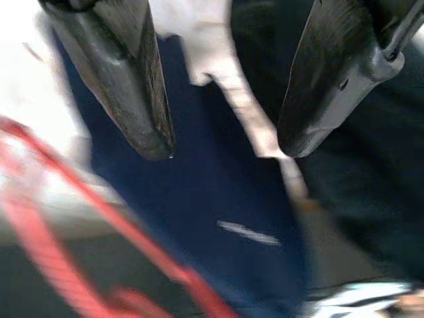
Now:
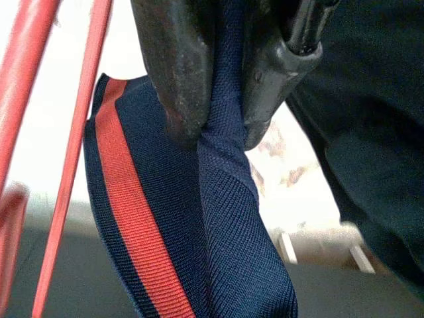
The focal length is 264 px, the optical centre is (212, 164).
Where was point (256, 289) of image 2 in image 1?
out of view
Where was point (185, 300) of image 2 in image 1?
out of view
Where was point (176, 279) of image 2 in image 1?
out of view
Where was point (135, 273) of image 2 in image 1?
on the gripper
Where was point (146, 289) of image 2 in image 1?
out of view
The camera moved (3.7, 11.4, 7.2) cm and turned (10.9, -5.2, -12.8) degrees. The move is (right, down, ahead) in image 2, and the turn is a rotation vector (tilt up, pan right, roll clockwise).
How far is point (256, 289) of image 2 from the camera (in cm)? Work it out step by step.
Same point in image 1: out of view, so can't triangulate
Depth by eye ≈ 6.9 cm
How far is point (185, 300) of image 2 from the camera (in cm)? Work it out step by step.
Same point in image 1: out of view, so can't triangulate
Depth by eye ≈ 7.8 cm
